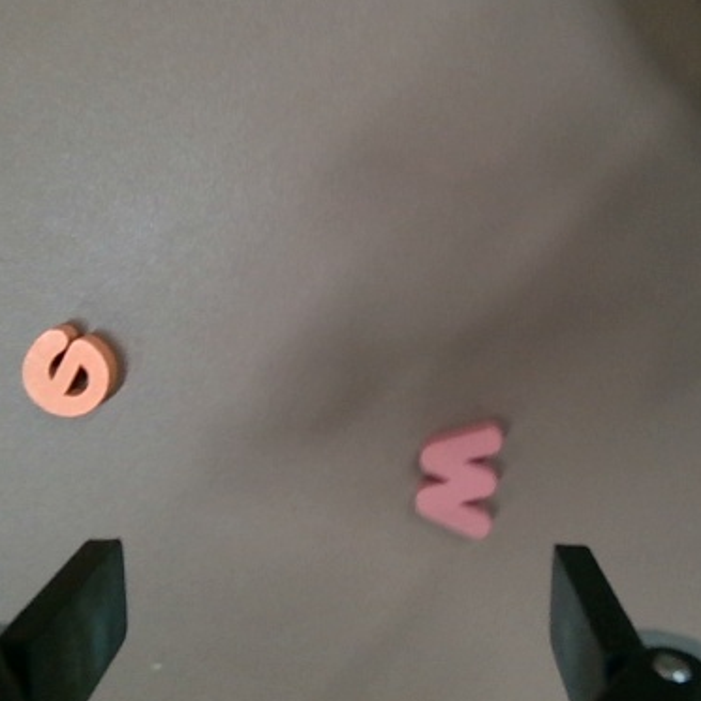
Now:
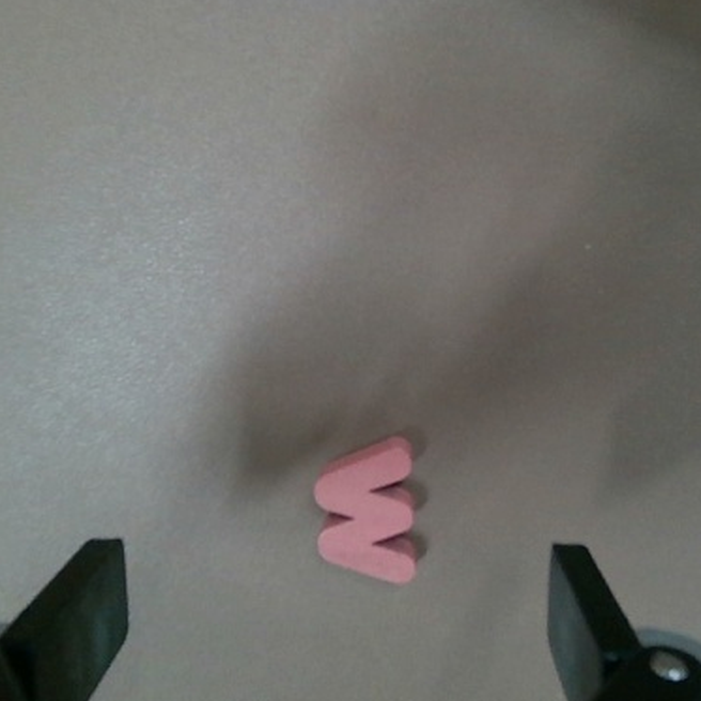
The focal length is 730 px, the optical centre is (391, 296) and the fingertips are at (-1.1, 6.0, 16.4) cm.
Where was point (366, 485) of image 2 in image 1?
[463, 456]
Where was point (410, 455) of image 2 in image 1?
[500, 435]
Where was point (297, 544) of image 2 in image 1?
[396, 499]
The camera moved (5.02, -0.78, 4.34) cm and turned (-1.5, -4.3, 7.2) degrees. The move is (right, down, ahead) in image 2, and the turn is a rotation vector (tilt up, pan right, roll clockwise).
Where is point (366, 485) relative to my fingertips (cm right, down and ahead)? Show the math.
Match in image 1: (463, 456)
Lens distortion: small
Without the rotation = (463, 456) rotated by (1.5, 4.3, -7.2) degrees = (537, 424)
Disparity in x = 537 - 366 = 171 px
Pixels from centre = 537 - 391 = 146 px
Depth = (focal length × move right - pixels from centre × move ahead) / disparity = (730 × 5.02 - 146 × 4.34) / 171 = (3664.6 - 633.64) / 171 = 3030.96 / 171 = 17.7 cm
Right of the camera = (x - centre x) × depth / focal length = (366 - 391) × 17.7 / 730 = -0.6 cm
Down from the camera = (y - centre y) × depth / focal length = (485 - 296) × 17.7 / 730 = 4.6 cm
Offset = (right, down, depth) - fingertips = (-0.6, 4.6, 17.7) - (-1.1, 6.0, 16.4) = (0.5, -1.4, 1.3) cm
Is that point where the fingertips would close? maybe
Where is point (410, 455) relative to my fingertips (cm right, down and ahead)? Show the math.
Match in image 1: (500, 435)
Lens distortion: small
Without the rotation = (500, 435) rotated by (1.5, 4.3, -7.2) degrees = (572, 399)
Disparity in x = 572 - 410 = 162 px
Pixels from centre = 572 - 391 = 181 px
Depth = (focal length × move right - pixels from centre × move ahead) / disparity = (730 × 5.02 - 181 × 4.34) / 162 = (3664.6 - 785.54) / 162 = 2879.06 / 162 = 17.8 cm
Right of the camera = (x - centre x) × depth / focal length = (410 - 391) × 17.8 / 730 = 0.5 cm
Down from the camera = (y - centre y) × depth / focal length = (455 - 296) × 17.8 / 730 = 3.9 cm
Offset = (right, down, depth) - fingertips = (0.5, 3.9, 17.8) - (-1.1, 6.0, 16.4) = (1.6, -2.1, 1.4) cm
Is that point where the fingertips would close? no
